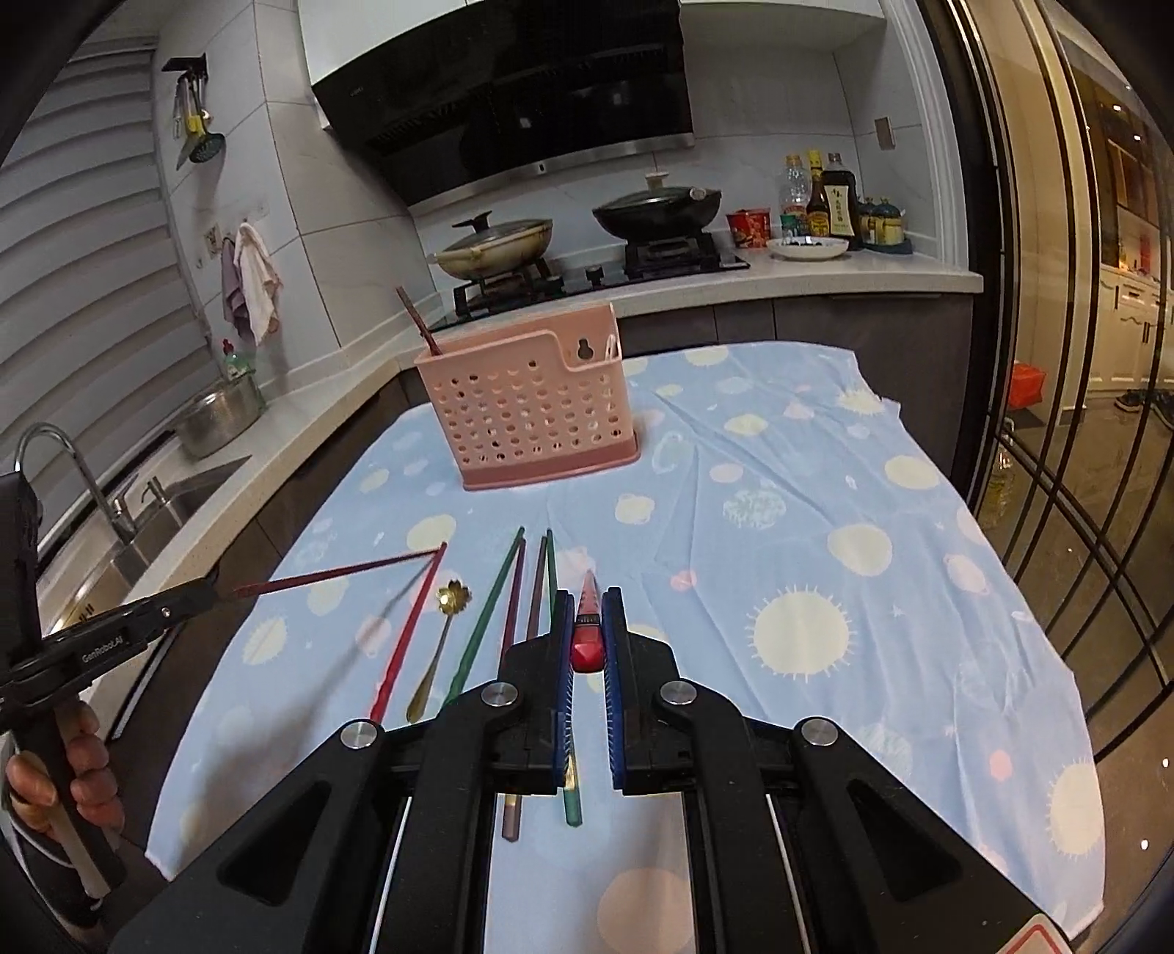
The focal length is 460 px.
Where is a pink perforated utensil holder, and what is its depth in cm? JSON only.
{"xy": [527, 398], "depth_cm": 40.1}
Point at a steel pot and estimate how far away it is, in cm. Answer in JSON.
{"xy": [658, 213], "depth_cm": 86.4}
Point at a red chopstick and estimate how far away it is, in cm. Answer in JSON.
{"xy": [413, 617], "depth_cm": 33.2}
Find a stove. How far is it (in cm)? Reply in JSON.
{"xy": [695, 253], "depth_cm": 96.5}
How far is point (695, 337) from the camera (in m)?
0.841
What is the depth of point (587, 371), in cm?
38.9
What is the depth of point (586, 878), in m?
0.159
